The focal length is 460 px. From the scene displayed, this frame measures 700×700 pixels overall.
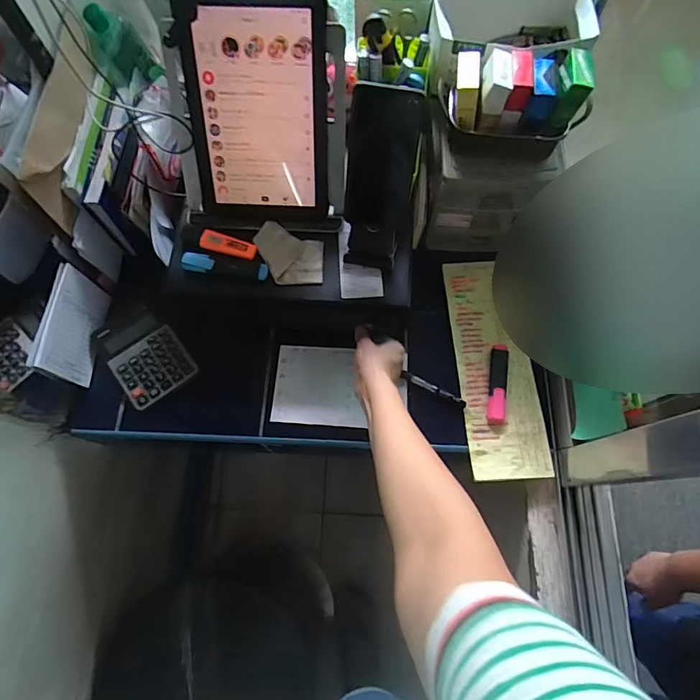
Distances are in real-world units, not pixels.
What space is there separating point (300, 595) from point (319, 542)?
14.6 centimetres

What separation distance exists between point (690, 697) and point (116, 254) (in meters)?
1.22

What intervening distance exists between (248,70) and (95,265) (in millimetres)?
354

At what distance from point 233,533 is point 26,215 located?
99.4cm

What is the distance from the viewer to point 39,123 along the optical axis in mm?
559

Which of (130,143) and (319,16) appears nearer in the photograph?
(319,16)

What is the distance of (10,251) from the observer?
2.287 ft

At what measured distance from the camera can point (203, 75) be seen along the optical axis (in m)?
0.56

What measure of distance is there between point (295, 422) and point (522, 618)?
0.45 meters

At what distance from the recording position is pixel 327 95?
569mm

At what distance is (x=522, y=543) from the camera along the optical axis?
24.98 inches

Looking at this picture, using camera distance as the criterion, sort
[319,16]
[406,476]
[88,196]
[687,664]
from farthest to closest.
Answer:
1. [687,664]
2. [88,196]
3. [319,16]
4. [406,476]

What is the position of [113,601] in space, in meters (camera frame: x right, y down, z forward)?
(-0.426, 0.453, 0.828)

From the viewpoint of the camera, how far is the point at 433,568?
0.32 m

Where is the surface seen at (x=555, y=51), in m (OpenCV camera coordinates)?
(0.253, -0.366, 0.564)

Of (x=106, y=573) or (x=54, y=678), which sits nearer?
(x=54, y=678)

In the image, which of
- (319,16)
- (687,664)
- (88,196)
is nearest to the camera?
(319,16)

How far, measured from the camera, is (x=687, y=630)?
78.8 cm

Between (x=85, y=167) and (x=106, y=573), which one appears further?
(x=106, y=573)

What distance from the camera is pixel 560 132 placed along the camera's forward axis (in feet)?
1.84

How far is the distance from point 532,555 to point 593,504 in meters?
0.11

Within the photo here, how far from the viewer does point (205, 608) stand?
77.0 cm

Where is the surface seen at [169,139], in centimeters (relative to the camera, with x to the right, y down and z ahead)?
(-25.6, -29.8, 65.2)
